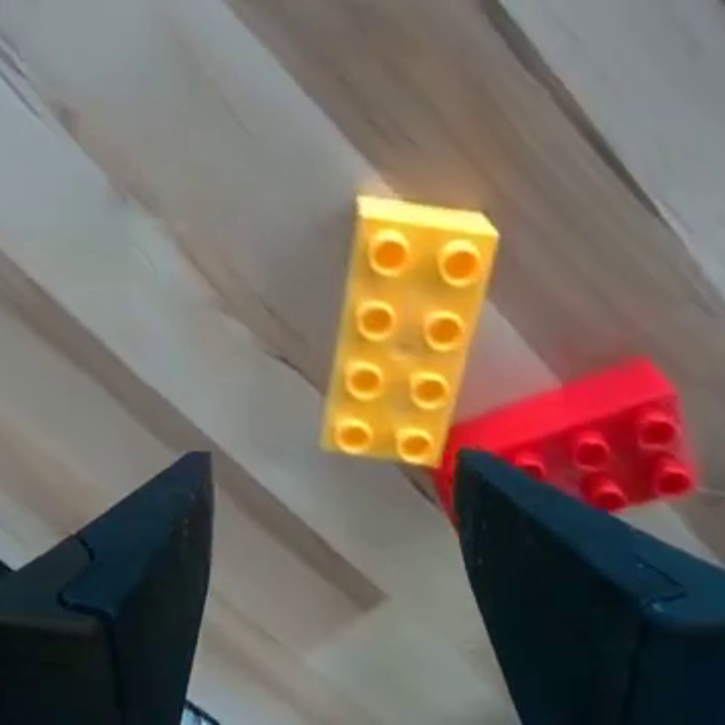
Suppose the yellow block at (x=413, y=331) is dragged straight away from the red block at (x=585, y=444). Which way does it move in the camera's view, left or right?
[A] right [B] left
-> [B] left
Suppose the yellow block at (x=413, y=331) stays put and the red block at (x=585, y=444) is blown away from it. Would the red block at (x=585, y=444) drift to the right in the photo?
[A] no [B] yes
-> [B] yes
